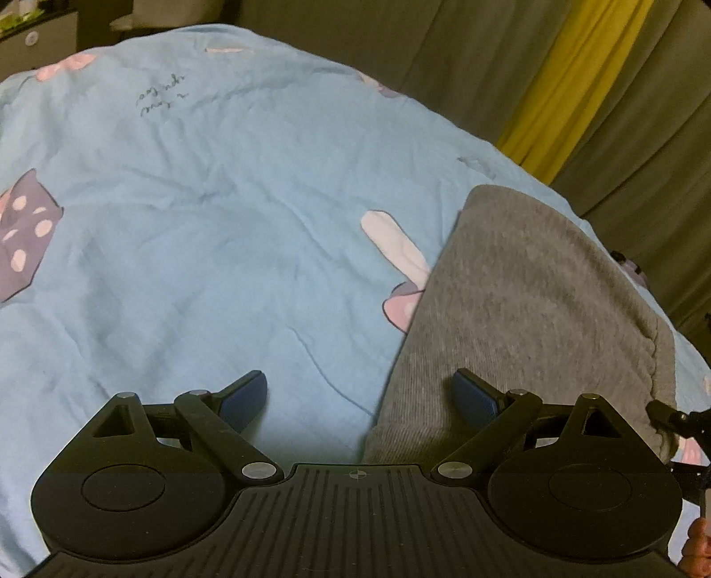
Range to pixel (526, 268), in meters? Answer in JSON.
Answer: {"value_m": 0.221}
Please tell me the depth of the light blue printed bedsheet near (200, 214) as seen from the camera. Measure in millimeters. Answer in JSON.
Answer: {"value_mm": 207}
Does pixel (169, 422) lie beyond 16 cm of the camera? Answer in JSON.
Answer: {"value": false}
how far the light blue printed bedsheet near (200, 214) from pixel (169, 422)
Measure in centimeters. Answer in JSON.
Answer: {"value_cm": 16.4}
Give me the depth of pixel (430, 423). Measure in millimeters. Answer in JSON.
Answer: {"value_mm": 149}
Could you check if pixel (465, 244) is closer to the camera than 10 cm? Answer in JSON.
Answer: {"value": false}
